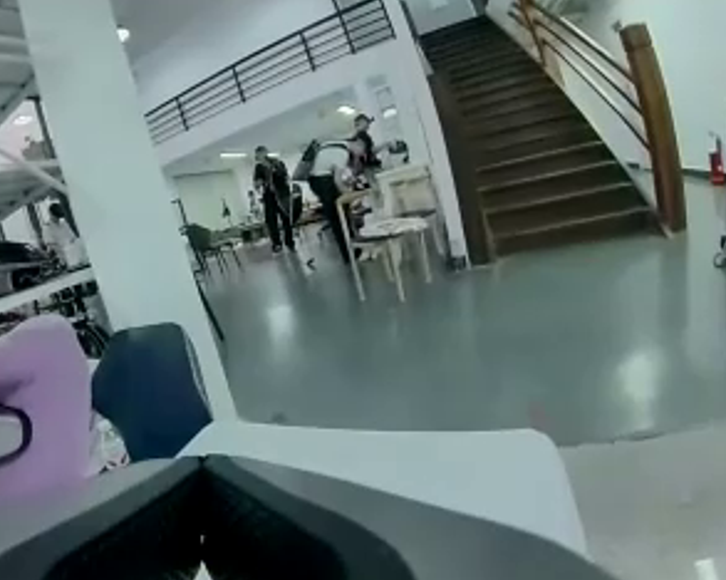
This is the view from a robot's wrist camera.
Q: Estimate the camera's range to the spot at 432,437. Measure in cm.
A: Maybe 61.3 cm.
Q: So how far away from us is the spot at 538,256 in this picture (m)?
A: 2.606 m or so.
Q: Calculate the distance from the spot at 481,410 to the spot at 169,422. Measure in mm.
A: Best guess: 1014 mm.
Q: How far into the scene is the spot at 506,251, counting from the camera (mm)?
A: It's 2829 mm away.
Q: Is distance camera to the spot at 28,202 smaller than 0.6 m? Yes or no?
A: no
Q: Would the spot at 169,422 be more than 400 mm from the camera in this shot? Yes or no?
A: yes
